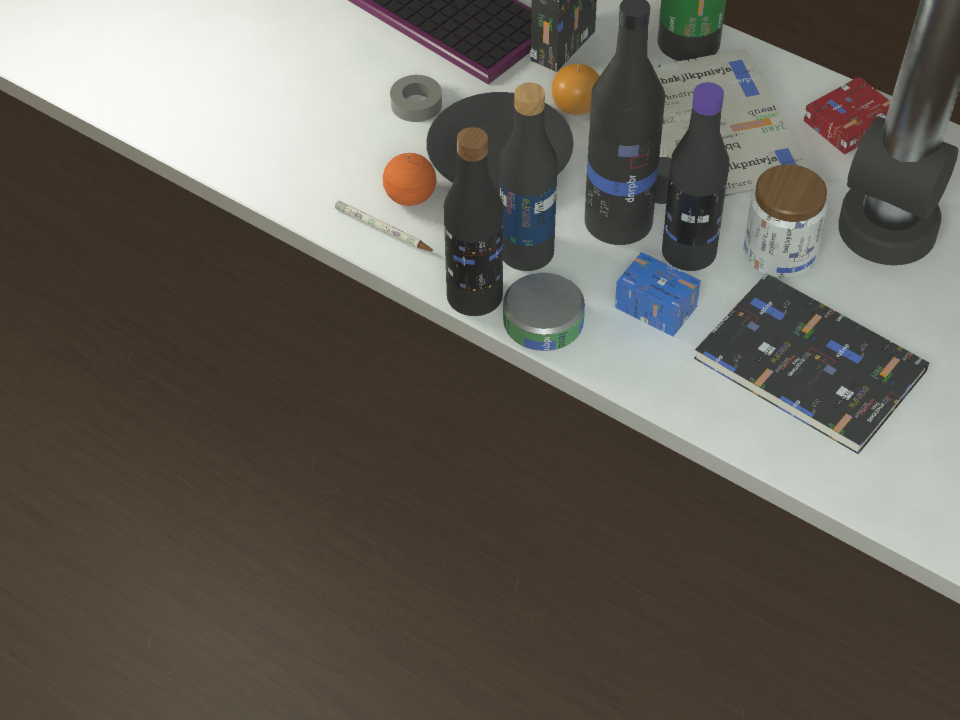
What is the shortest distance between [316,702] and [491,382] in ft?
1.86

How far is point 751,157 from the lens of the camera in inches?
79.20

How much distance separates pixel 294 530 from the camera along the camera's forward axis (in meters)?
2.44

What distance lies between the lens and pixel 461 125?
2.05 m

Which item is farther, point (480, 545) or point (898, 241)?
point (480, 545)

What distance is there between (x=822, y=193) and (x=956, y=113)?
47.54 inches

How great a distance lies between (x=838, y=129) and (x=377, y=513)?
0.85 metres

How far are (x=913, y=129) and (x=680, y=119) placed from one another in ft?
1.06

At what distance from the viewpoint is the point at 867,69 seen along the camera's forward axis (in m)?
3.02

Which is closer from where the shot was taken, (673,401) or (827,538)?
(673,401)

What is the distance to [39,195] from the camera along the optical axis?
2845 millimetres

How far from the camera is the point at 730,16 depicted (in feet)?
10.19

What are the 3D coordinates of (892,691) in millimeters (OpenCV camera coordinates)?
(529, 425, 2276)

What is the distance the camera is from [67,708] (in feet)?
7.45

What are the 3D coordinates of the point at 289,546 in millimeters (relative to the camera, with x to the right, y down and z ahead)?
(-260, 254, 2422)

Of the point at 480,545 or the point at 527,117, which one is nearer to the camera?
the point at 527,117

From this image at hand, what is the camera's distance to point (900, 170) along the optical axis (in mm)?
1837
